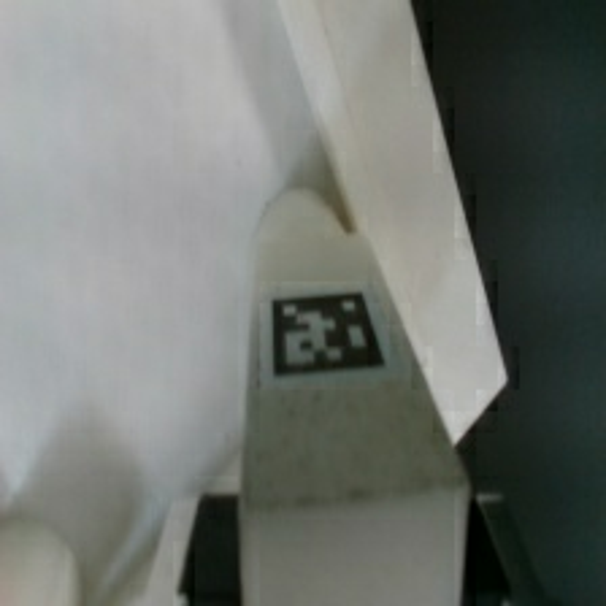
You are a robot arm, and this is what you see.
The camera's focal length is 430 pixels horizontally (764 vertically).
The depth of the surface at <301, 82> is 0.131 m.
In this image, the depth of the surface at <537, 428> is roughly 0.172 m.
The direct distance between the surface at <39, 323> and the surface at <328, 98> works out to 0.098 m.
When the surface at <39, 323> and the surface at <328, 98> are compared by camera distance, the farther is the surface at <39, 323>.
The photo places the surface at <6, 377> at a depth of 0.135 m.
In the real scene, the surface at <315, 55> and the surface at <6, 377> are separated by 0.112 m, point to point.
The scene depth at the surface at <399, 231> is 0.118 m.
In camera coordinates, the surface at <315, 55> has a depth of 0.106 m.
